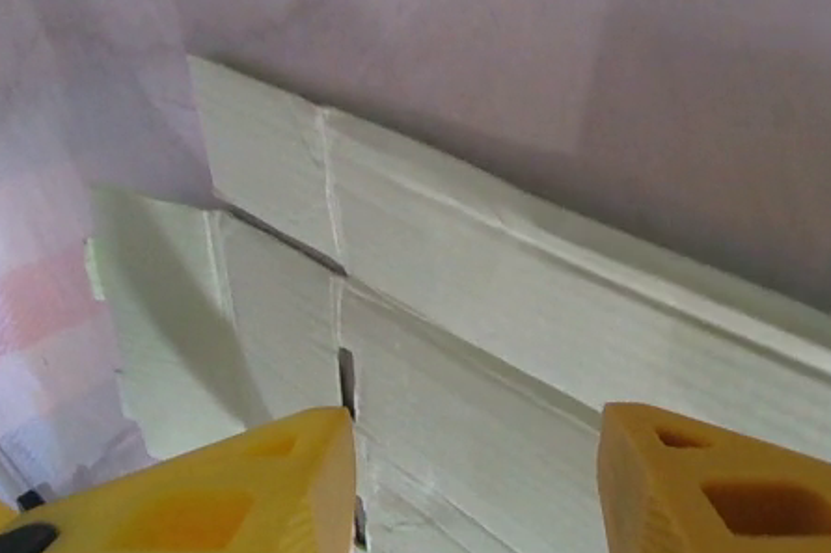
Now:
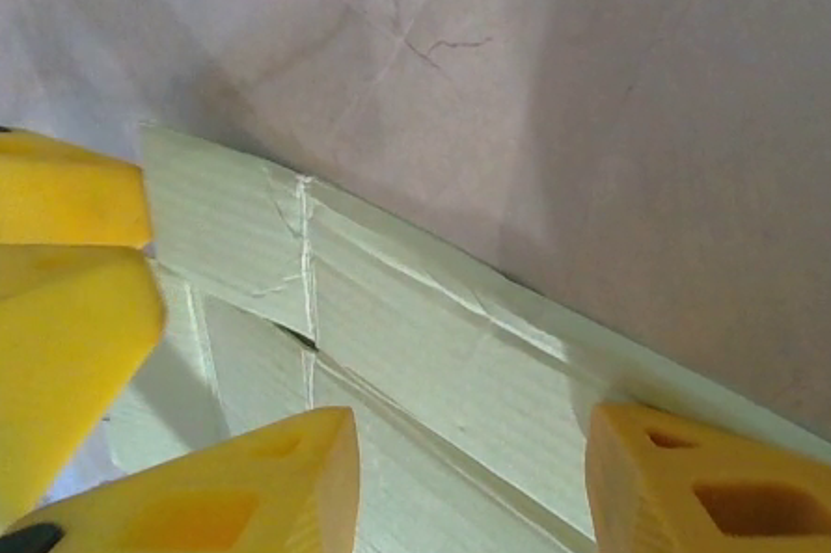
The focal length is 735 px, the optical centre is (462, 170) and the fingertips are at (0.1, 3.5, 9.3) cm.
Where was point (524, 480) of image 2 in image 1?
[552, 375]
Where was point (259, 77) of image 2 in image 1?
[292, 12]
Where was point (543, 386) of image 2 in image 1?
[564, 290]
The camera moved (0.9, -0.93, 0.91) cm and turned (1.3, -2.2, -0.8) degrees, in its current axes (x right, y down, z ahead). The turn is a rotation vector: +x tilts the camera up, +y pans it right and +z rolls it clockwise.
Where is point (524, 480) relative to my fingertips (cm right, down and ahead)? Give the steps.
In image 1: (552, 375)
Lens distortion: small
Without the rotation = (552, 375) rotated by (-1.3, 2.2, 0.8) degrees = (578, 396)
Shift in y = 396 - 480 = -84 px
Pixels from centre = 396 - 170 = 226 px
Depth = (focal length * move down - pixels from centre * move ahead) / shift = (735 * (-0.93) - 226 * 0.91) / (-84) = (-683.55 - 205.66) / (-84) = -889.21 / (-84) = 10.6 cm
Right of the camera = (x - centre x) * depth / focal length = (524 - 462) * 10.6 / 735 = 0.9 cm
Down from the camera = (y - centre y) * depth / focal length = (480 - 170) * 10.6 / 735 = 4.5 cm
Offset = (right, down, depth) - fingertips = (0.9, 4.5, 10.6) - (0.1, 3.5, 9.3) = (0.8, 1.0, 1.3) cm
Would closing now pinch that exact spot? maybe
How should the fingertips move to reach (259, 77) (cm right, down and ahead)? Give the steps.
In image 1: (292, 12)
Lens distortion: small
Without the rotation = (292, 12) rotated by (-1.3, 2.2, 0.8) degrees = (324, 28)
Shift in x = 324 - 259 = 65 px
Pixels from centre = 324 - 462 = -138 px
Depth = (focal length * move right - pixels from centre * move ahead) / shift = (735 * 0.9 - (-138) * 0.91) / 65 = (661.5 - (-125.58)) / 65 = 787.08 / 65 = 12.1 cm
Right of the camera = (x - centre x) * depth / focal length = (259 - 462) * 12.1 / 735 = -3.3 cm
Down from the camera = (y - centre y) * depth / focal length = (77 - 170) * 12.1 / 735 = -1.5 cm
Offset = (right, down, depth) - fingertips = (-3.3, -1.5, 12.1) - (0.1, 3.5, 9.3) = (-3.4, -5.0, 2.8) cm
Would closing now pinch that exact spot? no
